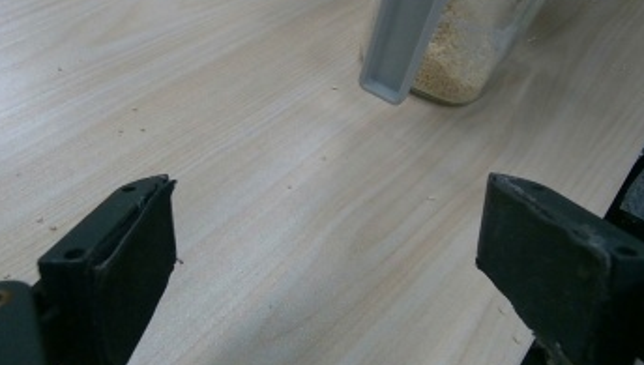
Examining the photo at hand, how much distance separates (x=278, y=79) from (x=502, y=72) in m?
0.128

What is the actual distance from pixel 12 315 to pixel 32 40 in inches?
8.07

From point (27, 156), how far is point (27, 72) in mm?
56

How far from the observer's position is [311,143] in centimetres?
18.6

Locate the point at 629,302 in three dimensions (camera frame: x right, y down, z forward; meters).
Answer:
(0.048, 0.019, 0.068)

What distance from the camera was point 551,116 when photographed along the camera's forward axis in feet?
0.713

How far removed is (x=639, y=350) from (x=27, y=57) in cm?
25.3

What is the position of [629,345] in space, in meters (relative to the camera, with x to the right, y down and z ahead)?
(0.050, 0.026, 0.070)

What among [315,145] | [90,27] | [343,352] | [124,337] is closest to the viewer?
[124,337]

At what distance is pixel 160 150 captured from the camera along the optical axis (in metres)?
0.173

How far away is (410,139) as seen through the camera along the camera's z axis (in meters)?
0.196

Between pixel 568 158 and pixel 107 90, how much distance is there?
0.737ft

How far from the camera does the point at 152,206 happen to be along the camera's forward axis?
0.269 feet

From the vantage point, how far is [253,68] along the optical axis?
0.210m

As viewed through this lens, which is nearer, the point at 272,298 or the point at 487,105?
the point at 272,298

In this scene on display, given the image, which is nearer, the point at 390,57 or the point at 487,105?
the point at 390,57

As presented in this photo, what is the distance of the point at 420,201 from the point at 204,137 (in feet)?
0.323

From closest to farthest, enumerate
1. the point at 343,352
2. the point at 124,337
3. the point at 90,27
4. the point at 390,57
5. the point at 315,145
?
the point at 124,337 → the point at 343,352 → the point at 390,57 → the point at 315,145 → the point at 90,27

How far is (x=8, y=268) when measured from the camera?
0.136 metres

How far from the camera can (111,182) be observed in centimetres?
16.1

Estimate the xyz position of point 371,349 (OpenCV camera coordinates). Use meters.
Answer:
(0.016, 0.056, 0.139)

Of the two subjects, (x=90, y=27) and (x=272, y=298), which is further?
(x=90, y=27)

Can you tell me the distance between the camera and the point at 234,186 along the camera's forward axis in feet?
0.551
